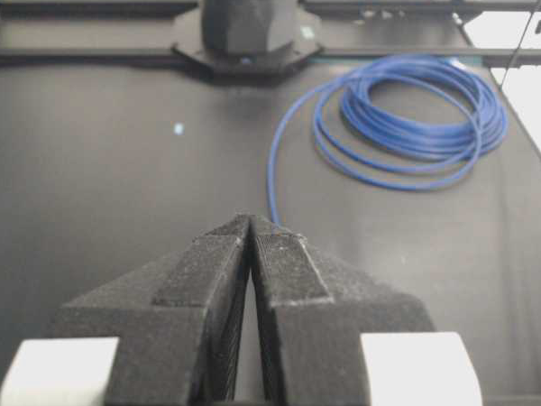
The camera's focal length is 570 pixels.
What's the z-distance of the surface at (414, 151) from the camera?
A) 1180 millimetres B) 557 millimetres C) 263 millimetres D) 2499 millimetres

B)

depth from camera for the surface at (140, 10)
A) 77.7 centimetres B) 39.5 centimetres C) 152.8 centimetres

A)

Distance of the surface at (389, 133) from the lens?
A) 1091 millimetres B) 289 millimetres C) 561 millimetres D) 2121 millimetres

C)

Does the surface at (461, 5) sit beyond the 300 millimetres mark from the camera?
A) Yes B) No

A)

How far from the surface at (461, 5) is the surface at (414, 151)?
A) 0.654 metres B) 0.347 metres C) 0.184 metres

B)

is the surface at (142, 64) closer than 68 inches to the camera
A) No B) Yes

B)

